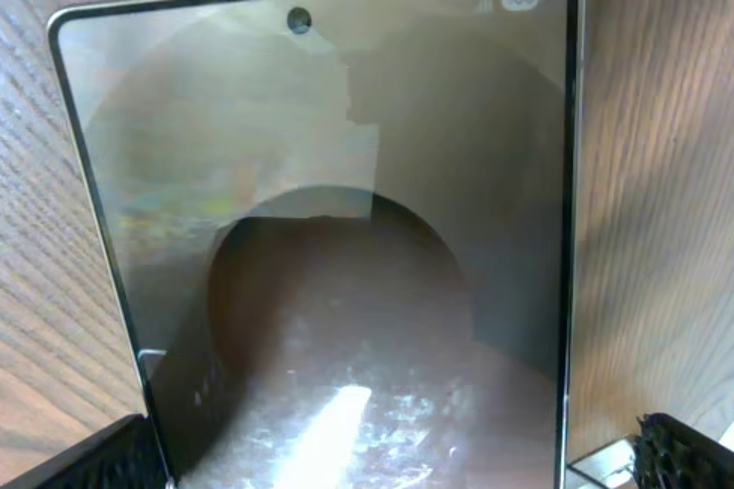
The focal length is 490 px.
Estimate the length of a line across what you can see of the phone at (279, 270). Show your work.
Real size: about 7.3 cm
Edge pixels: (112, 270), (570, 270)
Apparent size = 570 - 112 = 458 px
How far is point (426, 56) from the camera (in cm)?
6.5
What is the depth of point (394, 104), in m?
0.067
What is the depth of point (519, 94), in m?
0.066
